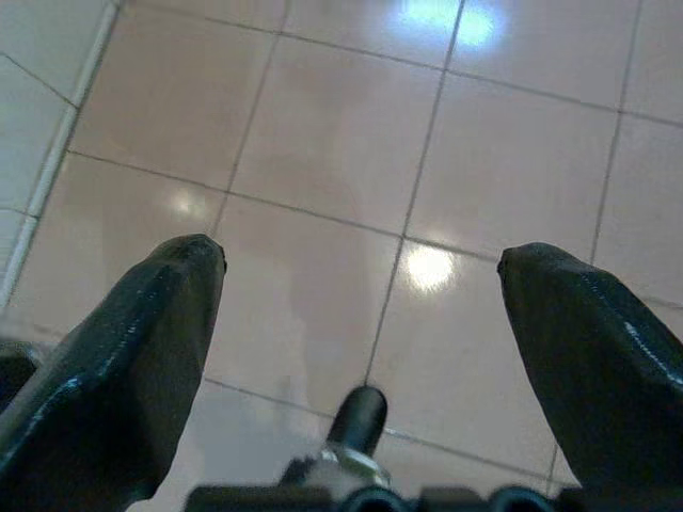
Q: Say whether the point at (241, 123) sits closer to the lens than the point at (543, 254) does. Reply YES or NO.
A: NO.
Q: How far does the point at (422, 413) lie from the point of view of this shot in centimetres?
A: Looks like 62.6 cm.
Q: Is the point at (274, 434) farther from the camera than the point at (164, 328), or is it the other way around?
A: The point at (274, 434) is the more distant one.
